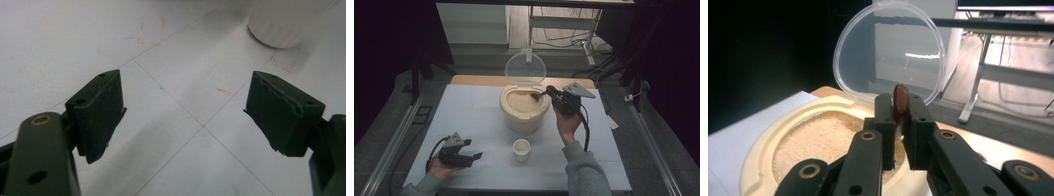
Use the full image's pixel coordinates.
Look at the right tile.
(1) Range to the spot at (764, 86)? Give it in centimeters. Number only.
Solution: 114.7
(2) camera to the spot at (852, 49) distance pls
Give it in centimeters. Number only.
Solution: 26.1
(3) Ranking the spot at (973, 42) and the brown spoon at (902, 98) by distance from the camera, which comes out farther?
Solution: spot at (973, 42)
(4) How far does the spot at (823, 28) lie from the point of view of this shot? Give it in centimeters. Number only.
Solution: 141.2
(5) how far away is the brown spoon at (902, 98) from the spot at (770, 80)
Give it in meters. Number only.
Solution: 1.313
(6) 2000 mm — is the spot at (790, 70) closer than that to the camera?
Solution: Yes
